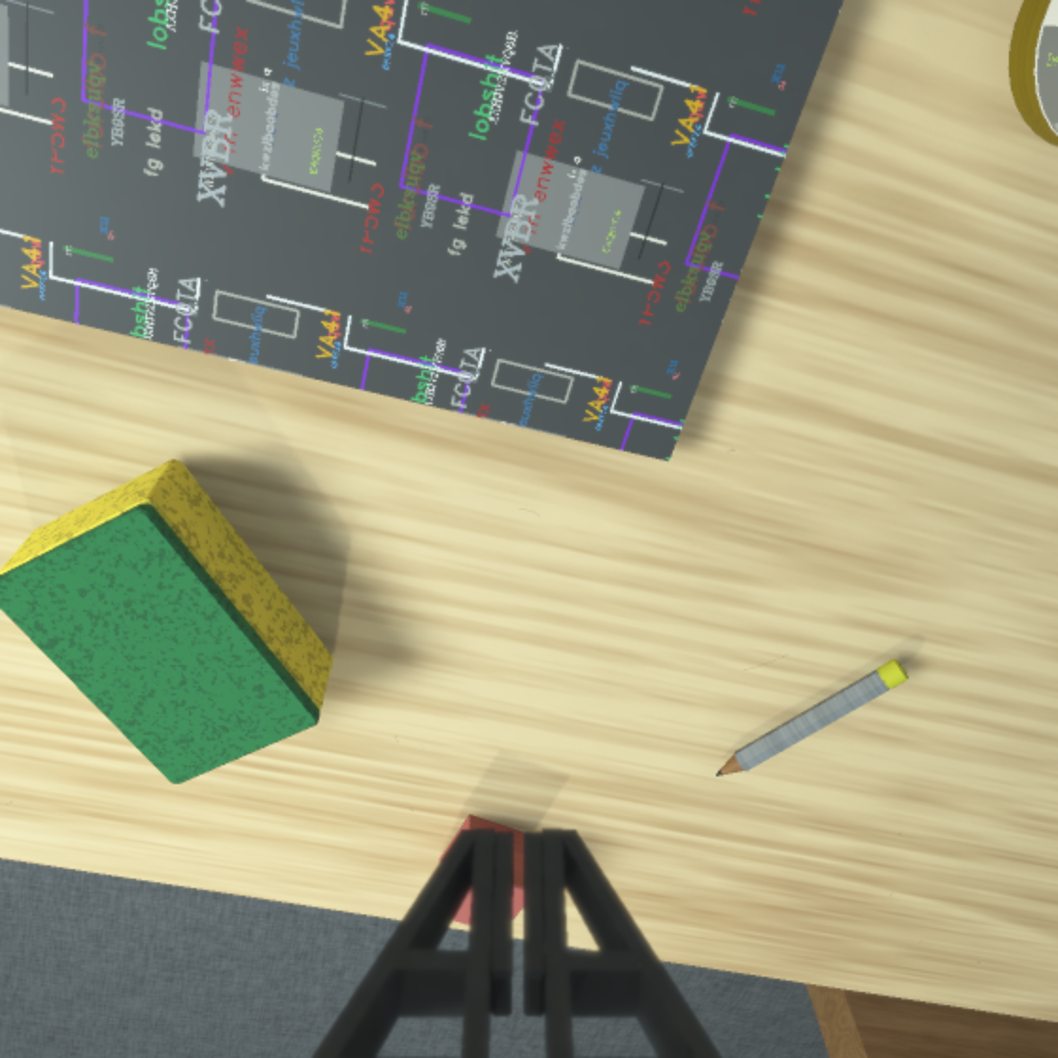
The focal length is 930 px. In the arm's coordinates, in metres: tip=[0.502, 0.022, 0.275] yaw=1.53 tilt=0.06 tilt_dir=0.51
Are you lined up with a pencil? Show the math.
Pencil: at (817, 716)
Where the gripper would land: (498, 278)
Error right in the image ≈ 0.129 m
Error up in the image ≈ -0.179 m
Image right, in the arm's axes = (cos(yaw), sin(yaw)) = (cos(1.53), sin(1.53)) = (0.041, 0.999)
Image up, in the arm's axes = (-sin(yaw), cos(yaw)) = (-0.999, 0.041)
Move = error right × image right + error up × image up = 0.129 × (0.041, 0.999) + (-0.179) × (-0.999, 0.041) = (0.184, 0.122) m
Target = tip + move = (0.502, 0.022) + (0.184, 0.122) = (0.686, 0.144) m
Distance to move = √(0.184² + 0.122²) = 0.221 m
Lined up (within 0.02 m)? 0.221 ≥ 0.02, so no
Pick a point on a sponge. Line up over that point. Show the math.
Sponge: at (169, 624)
Where the gripper would land: (498, 278)
Error right in the image ≈ -0.109 m
Error up in the image ≈ -0.108 m
Image right, in the arm's axes = (cos(yaw), sin(yaw)) = (cos(1.53), sin(1.53)) = (0.041, 0.999)
Image up, in the arm's axes = (-sin(yaw), cos(yaw)) = (-0.999, 0.041)
Move = error right × image right + error up × image up = -0.109 × (0.041, 0.999) + (-0.108) × (-0.999, 0.041) = (0.103, -0.113) m
Target = tip + move = (0.502, 0.022) + (0.103, -0.113) = (0.605, -0.091) m
Distance to move = √(0.103² + (-0.113)²) = 0.153 m
Already lined up (within 0.02 m)? 0.153 ≥ 0.02, so no
